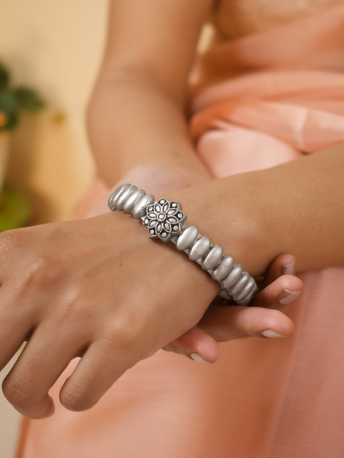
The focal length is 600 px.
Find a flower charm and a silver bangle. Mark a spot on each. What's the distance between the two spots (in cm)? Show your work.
Flower charm: pixel (164, 219), depth ~ 21.5 cm
Silver bangle: pixel (186, 239), depth ~ 21.5 cm
Difference across the image ~ 1.1 cm
Depth difference = 21.5 - 21.5 = 0.0 cm
Distance = sqrt(difference across the image**2 + depth difference**2) = sqrt(1.1**2 + 0.0**2) = 1.1 cm
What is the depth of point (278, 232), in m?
0.239
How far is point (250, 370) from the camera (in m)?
0.241
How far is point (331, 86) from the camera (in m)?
0.293
